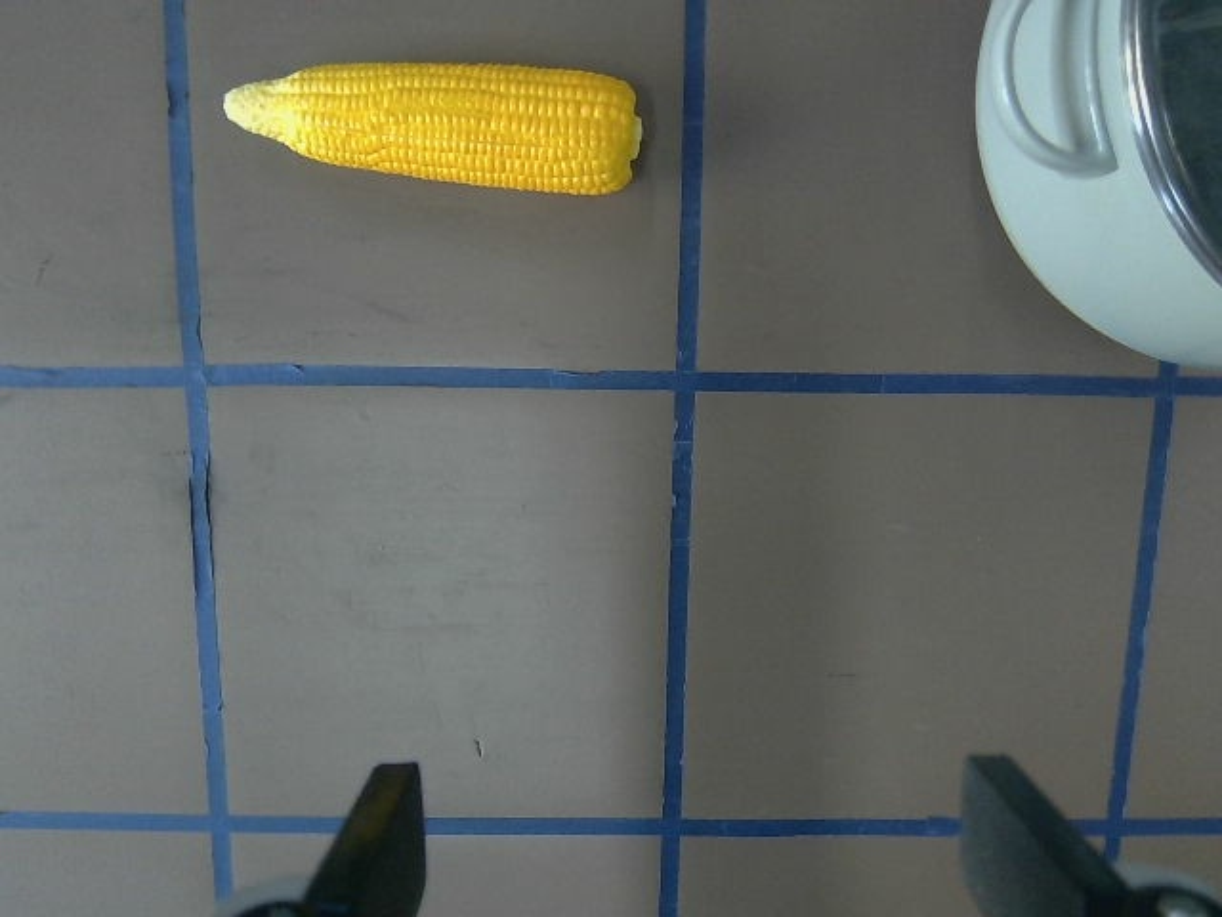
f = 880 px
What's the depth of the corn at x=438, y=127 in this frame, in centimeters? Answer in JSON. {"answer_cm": 37}
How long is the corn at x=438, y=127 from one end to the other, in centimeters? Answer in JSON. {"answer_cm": 18}
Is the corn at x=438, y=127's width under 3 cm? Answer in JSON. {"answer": false}
